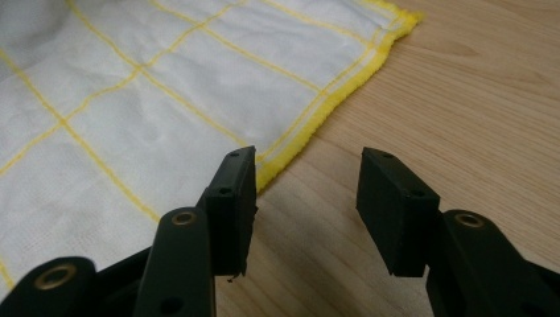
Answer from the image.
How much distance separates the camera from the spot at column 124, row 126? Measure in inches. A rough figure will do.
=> approximately 5 in
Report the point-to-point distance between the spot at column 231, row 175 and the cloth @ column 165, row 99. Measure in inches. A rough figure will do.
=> approximately 4 in
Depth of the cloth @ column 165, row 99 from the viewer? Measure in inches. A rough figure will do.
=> approximately 6 in
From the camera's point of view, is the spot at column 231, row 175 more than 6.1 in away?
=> no
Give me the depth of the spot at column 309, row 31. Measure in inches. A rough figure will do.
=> approximately 7 in
